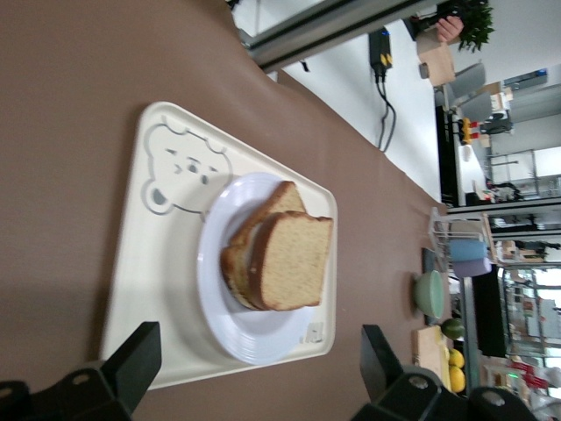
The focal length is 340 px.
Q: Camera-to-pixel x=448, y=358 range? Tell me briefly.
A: Estimated at 115.3 cm.
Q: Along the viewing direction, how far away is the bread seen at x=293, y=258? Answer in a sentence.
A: It's 37.1 cm away.
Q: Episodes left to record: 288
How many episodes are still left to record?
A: 288 episodes
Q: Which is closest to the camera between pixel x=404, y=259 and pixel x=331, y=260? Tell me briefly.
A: pixel x=331, y=260
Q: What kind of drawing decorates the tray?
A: It has a simple line drawing of a cartoon animal with a smiling face.
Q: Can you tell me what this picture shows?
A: A robot gripper hovers over a brown table where slices of bread sit on a plate on a pale tray, with a cluttered workspace in the background.
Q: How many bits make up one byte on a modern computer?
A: Eight bits
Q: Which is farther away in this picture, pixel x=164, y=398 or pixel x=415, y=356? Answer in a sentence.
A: The more distant is pixel x=415, y=356.
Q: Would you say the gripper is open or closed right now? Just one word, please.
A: Open
